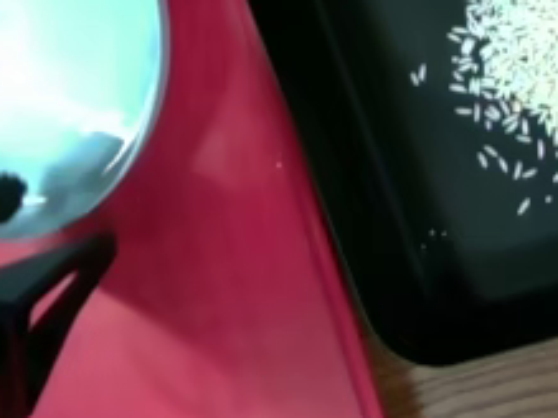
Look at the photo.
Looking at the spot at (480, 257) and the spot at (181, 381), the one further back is the spot at (181, 381).
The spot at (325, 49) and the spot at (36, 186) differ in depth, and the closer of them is the spot at (325, 49).
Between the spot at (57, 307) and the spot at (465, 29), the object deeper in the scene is the spot at (57, 307).
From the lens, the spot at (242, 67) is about 349 mm away.
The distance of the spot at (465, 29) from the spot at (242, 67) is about 96 mm.
